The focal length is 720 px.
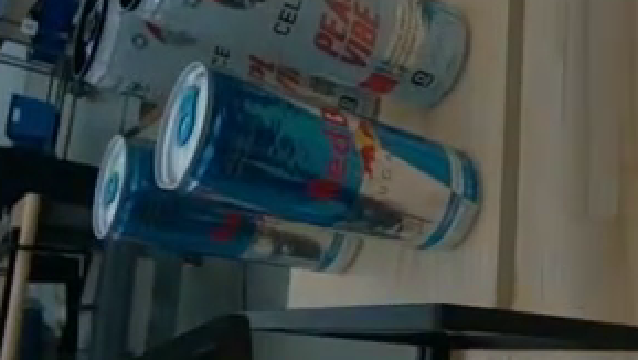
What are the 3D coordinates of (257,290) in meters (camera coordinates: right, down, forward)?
(-0.232, 0.434, 2.838)

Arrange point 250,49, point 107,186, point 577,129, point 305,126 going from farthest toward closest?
1. point 577,129
2. point 107,186
3. point 250,49
4. point 305,126

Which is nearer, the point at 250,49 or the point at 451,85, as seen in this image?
the point at 250,49

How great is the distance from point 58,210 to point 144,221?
2.649 m

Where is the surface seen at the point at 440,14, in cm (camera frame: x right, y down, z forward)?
(6.0, -8.1, 35.2)

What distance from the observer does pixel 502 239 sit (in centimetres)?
31.1

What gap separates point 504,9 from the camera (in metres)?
0.339

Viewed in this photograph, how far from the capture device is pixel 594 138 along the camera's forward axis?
0.456 m

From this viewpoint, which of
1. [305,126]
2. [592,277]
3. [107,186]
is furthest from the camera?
[592,277]

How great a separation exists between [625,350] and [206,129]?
25.7 cm

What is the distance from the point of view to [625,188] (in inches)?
16.74

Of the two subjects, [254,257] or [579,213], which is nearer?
[254,257]

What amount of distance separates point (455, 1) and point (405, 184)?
4.90 inches

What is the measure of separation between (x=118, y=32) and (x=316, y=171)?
126mm

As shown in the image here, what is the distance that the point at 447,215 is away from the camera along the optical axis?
316 millimetres

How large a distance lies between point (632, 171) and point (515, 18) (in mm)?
149

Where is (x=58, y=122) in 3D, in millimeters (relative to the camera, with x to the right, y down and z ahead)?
(-1475, -320, 4427)

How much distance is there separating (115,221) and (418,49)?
162mm

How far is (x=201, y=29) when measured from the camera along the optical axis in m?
0.302

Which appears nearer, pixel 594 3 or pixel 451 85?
pixel 451 85

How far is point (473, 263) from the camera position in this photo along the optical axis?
1.045 feet

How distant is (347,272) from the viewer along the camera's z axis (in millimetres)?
410

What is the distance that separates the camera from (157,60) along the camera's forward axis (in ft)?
1.175
